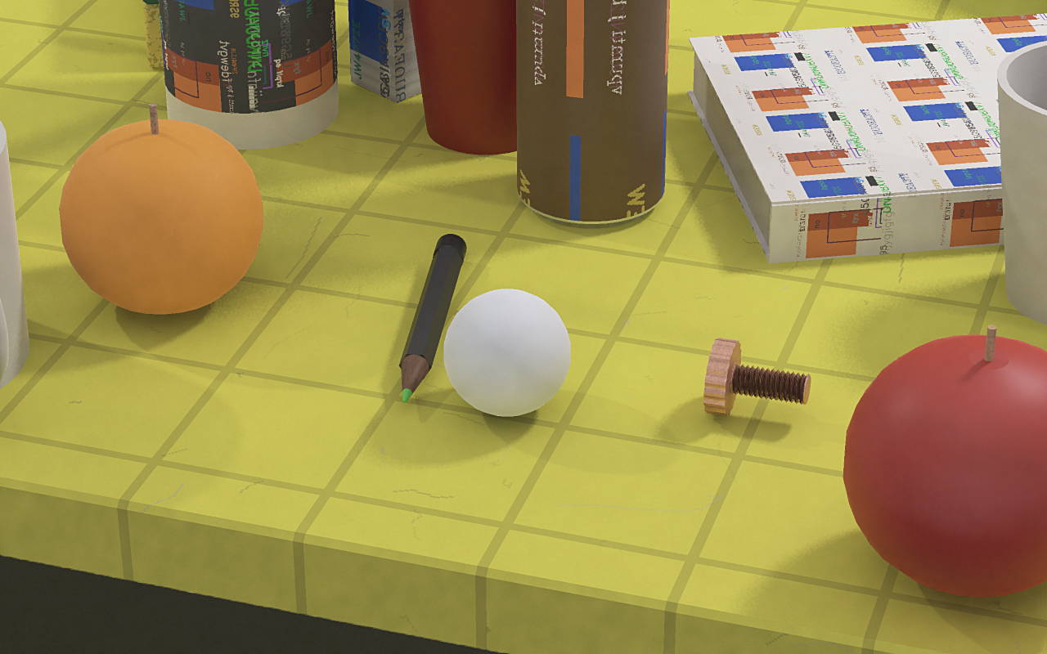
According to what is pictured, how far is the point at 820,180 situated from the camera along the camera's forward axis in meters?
0.93

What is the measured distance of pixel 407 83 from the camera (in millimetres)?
1039

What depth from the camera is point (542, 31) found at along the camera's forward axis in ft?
3.01

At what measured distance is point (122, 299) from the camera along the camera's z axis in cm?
88.1

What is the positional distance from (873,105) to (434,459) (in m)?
0.25

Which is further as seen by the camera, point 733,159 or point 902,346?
point 733,159

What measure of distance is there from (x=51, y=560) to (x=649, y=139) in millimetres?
259

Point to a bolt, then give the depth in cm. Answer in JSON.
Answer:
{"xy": [746, 380], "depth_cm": 83.8}

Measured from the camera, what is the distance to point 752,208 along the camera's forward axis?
3.142 ft

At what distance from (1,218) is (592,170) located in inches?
8.30

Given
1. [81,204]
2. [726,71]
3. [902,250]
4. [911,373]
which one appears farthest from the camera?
[726,71]

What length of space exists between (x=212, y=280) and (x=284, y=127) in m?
0.14

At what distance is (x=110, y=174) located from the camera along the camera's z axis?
0.87 metres

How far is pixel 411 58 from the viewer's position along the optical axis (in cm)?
103.5

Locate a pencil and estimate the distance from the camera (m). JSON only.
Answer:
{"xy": [431, 312], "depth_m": 0.882}

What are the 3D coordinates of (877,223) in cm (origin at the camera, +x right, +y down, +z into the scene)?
(12.2, -3.6, 92.9)

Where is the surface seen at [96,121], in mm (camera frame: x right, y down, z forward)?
(-163, -78, 1027)

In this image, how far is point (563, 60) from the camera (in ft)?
3.01
